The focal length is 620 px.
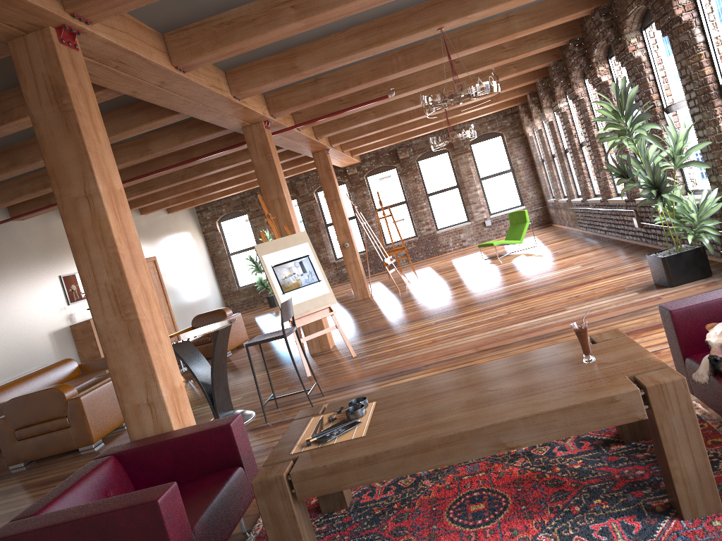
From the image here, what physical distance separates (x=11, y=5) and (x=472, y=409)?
10.2ft

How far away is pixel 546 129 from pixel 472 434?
1309 centimetres

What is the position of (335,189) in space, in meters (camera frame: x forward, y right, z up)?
(12.40, -0.51, 1.03)

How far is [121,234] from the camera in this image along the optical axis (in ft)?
12.4

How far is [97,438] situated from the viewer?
6578mm

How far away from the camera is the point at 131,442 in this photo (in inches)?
144

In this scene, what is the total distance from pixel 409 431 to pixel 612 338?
1.18 metres

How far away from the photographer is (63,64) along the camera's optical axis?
3682 millimetres

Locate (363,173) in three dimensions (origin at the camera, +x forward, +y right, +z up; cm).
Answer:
(1712, 7, 187)

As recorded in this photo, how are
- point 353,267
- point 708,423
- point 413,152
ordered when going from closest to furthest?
point 708,423
point 353,267
point 413,152

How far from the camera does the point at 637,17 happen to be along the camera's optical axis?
7073 millimetres

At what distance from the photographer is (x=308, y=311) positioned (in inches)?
281

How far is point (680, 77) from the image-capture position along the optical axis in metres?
6.20

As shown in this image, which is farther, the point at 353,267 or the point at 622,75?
the point at 353,267

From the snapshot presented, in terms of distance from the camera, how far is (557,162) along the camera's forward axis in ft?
44.2

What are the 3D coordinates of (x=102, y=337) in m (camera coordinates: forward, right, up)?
(3.74, -1.55, -0.58)

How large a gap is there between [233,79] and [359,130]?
5.90m

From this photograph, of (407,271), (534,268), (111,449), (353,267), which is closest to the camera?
(111,449)

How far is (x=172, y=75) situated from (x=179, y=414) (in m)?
2.84

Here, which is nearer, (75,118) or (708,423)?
(708,423)

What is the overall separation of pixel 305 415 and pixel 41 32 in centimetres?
269

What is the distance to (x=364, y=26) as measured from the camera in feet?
20.7
